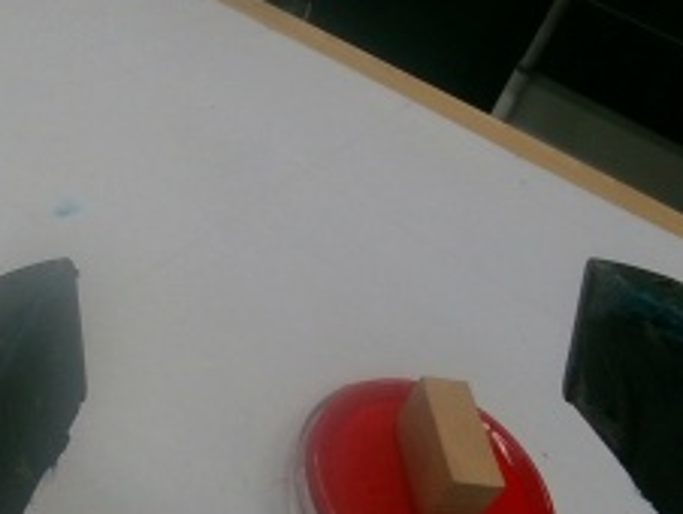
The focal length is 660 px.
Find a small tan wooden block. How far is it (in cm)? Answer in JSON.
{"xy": [451, 464], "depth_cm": 16.4}
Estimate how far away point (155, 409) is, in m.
0.20
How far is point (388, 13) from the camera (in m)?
1.73
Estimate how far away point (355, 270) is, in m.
0.28
